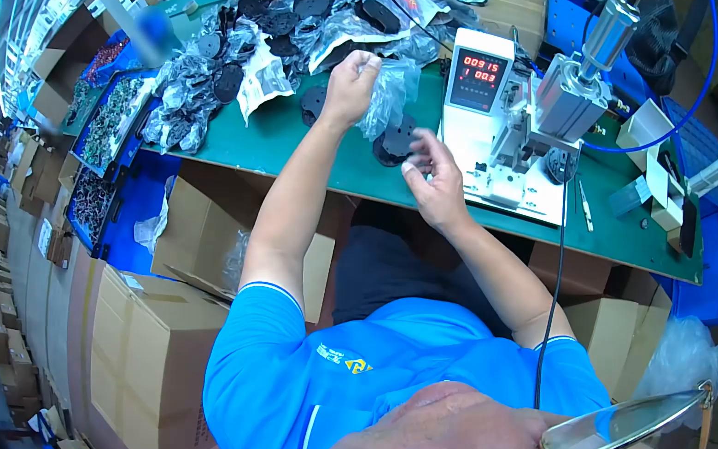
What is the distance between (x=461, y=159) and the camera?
0.538m

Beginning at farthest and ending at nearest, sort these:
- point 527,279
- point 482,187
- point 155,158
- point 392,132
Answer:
1. point 155,158
2. point 392,132
3. point 482,187
4. point 527,279

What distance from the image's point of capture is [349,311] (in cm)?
61.2

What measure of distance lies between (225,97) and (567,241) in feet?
3.035

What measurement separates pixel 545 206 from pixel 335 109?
426 mm

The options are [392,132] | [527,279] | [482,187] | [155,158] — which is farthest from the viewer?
[155,158]

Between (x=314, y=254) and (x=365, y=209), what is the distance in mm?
243

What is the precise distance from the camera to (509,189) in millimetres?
454

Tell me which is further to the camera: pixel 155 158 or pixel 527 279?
pixel 155 158

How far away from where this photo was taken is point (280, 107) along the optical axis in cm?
64.7

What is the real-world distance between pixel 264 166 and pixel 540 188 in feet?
1.957

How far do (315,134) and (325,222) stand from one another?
0.623m

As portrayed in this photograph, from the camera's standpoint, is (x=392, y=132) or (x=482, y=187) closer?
(x=482, y=187)

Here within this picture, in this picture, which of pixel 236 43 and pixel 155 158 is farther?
pixel 155 158

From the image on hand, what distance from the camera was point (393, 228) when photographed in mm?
722

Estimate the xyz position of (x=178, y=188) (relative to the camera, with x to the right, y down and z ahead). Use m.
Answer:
(-0.656, -0.125, 0.868)

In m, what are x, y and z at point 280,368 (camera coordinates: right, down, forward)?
(-0.076, 0.136, 0.237)

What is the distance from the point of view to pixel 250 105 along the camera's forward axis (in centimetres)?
57.4

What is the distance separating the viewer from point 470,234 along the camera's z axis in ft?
1.271

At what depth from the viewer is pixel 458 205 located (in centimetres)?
38.7

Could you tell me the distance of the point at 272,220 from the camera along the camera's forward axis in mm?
396

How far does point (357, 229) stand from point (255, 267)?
0.413 meters

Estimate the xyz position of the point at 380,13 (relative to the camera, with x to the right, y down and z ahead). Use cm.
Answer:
(4.2, -50.1, 53.5)
